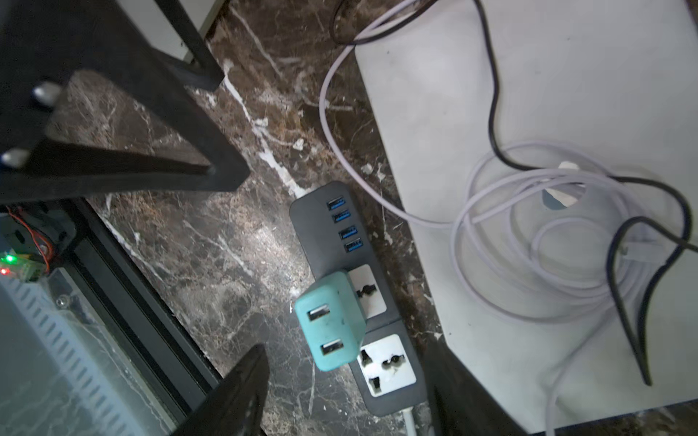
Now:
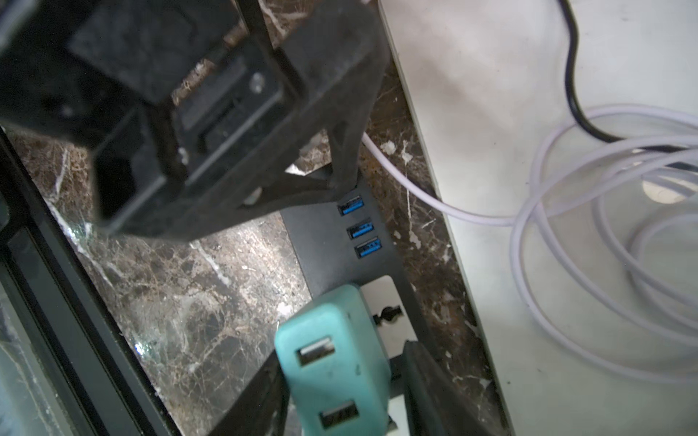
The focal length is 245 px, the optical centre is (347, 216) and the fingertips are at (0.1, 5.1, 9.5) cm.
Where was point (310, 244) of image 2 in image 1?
[312, 243]
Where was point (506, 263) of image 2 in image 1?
[448, 254]
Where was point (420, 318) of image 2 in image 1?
[390, 293]
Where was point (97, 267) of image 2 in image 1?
[149, 266]
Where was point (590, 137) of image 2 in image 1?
[505, 165]
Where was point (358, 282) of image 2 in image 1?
[347, 268]
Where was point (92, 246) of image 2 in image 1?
[142, 250]
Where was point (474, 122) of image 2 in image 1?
[428, 151]
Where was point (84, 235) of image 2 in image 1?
[135, 242]
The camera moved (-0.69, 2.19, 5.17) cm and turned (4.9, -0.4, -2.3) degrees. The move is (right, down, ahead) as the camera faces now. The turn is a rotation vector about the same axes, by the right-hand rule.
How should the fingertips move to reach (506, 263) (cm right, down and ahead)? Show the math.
In image 1: (448, 254)
Lens distortion: small
With the camera's turn undone = (448, 254) rotated by (-4.9, 0.4, 2.3) degrees = (450, 280)
Shift in x = 450 - 506 = -56 px
Pixels from centre = 450 - 347 = 103 px
Depth = (focal length × move right - pixels from centre × move ahead) / shift = (245 × (-0.69) - 103 × 5.17) / (-56) = (-169.05 - 532.51) / (-56) = -701.56 / (-56) = 12.5 cm
Right of the camera ≈ 8.1 cm
Down from the camera ≈ 2.2 cm
Offset = (right, down, depth) - fingertips = (8.1, 2.2, 12.5) - (0.1, 5.1, 9.5) = (8.0, -2.9, 3.0) cm
Would closing now pinch that exact spot? no
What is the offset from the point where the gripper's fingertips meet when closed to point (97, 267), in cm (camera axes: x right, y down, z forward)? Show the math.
In image 1: (149, 266)
Lens distortion: small
With the camera's turn undone = (149, 266) rotated by (-4.9, 0.4, 2.3) degrees = (146, 280)
Shift in x = 146 - 97 = 49 px
Pixels from centre = 146 - 347 = -201 px
Depth = (focal length × move right - pixels from centre × move ahead) / shift = (245 × (-0.69) - (-201) × 5.17) / 49 = (-169.05 - (-1039.17)) / 49 = 870.12 / 49 = 17.8 cm
Right of the camera ≈ -18.2 cm
Down from the camera ≈ 3.4 cm
Offset = (right, down, depth) - fingertips = (-18.2, 3.4, 17.8) - (0.1, 5.1, 9.5) = (-18.3, -1.7, 8.3) cm
Would closing now pinch that exact spot? no
